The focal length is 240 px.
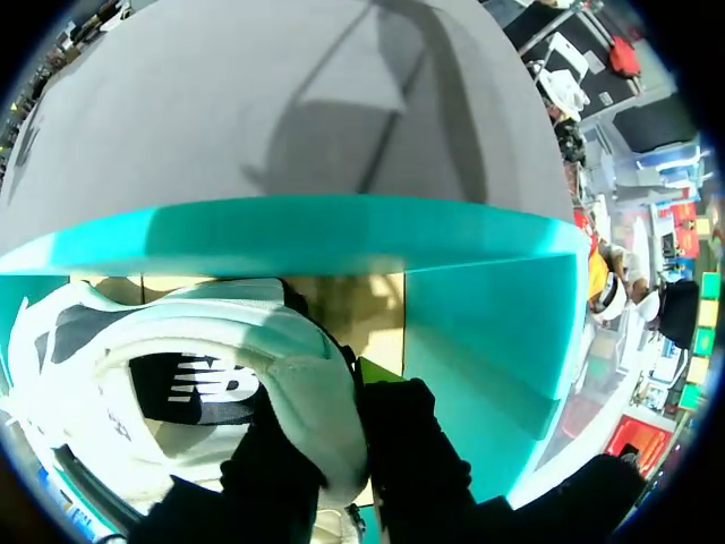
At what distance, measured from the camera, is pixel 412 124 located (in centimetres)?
18.3

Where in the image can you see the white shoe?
(192, 374)

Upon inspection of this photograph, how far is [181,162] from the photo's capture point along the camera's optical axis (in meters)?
0.152

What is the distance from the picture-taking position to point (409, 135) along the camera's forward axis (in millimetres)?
183

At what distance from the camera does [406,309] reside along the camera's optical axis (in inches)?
6.79

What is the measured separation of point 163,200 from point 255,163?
0.089 meters

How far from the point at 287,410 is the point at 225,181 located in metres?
0.167

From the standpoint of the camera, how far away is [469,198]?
7.59 inches

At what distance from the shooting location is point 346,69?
0.566ft

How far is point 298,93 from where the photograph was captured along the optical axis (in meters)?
0.167

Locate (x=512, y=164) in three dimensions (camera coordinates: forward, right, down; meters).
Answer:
(0.203, 0.177, -0.116)

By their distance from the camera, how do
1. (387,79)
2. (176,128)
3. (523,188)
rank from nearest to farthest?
(176,128), (387,79), (523,188)

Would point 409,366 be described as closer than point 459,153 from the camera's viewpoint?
Yes

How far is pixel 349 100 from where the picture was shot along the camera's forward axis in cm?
17.4

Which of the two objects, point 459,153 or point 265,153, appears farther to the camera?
point 459,153

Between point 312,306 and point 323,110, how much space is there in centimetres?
16.1

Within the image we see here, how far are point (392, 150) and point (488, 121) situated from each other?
13.7cm

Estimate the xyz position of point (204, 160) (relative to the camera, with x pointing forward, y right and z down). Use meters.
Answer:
(0.156, -0.123, -0.091)
